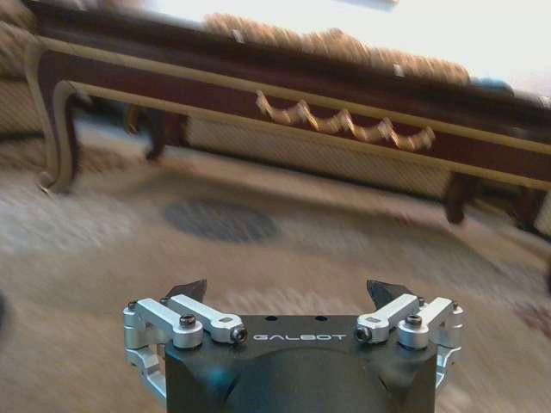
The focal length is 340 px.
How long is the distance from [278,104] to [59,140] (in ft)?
2.014

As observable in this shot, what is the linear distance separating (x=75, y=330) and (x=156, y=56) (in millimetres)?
660

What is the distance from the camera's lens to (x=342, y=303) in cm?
67.6

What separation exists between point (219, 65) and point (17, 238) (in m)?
0.582

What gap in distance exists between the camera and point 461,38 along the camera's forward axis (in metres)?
2.668

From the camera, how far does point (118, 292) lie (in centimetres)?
56.7

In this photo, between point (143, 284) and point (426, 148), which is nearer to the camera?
point (143, 284)

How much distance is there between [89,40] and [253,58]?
1.336 ft

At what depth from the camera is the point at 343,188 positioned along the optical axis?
1.764 metres

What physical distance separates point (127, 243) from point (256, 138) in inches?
56.37

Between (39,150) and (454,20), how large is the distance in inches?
117.53

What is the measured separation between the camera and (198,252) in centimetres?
76.2

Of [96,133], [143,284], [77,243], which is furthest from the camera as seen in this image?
[96,133]

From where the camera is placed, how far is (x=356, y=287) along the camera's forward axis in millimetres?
752

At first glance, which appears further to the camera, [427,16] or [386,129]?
[427,16]

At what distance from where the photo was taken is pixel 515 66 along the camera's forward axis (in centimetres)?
265.3

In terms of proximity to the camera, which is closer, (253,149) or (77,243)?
(77,243)

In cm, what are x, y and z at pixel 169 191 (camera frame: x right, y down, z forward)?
(-34.2, -5.9, 114.0)

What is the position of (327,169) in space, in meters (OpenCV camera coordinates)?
(0.354, -0.242, 2.093)

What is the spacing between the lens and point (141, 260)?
2.233 ft

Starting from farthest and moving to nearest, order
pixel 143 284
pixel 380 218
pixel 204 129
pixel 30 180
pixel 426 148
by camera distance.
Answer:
pixel 204 129 → pixel 380 218 → pixel 30 180 → pixel 426 148 → pixel 143 284

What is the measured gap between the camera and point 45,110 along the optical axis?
34.96 inches

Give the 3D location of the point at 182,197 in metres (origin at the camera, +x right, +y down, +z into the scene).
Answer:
(-0.290, -0.037, 1.107)
